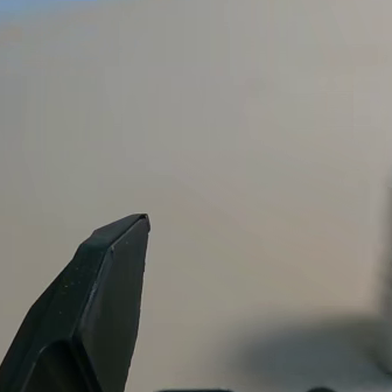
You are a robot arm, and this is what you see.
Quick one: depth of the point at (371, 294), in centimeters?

The point at (371, 294) lies at roughly 26.7 cm from the camera.

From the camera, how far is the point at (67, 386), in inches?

The camera sees the point at (67, 386) at a depth of 3.3 in.

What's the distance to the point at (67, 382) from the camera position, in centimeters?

The distance between the lens and the point at (67, 382) is 8.3 cm.

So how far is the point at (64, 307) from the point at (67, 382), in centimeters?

The point at (64, 307) and the point at (67, 382) are 1.3 cm apart.

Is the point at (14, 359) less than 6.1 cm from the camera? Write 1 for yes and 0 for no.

0

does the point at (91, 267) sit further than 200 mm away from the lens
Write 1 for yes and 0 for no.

0

